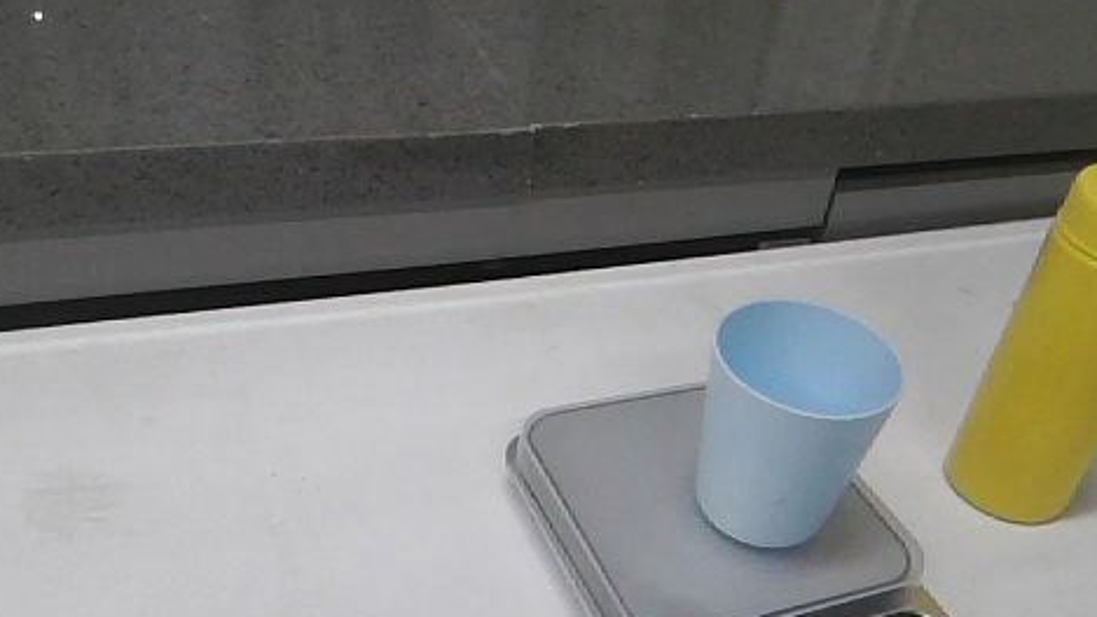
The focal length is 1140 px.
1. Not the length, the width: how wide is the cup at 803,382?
6.5 cm
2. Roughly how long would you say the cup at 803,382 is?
10.0 cm
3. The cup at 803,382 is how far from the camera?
48.0 cm
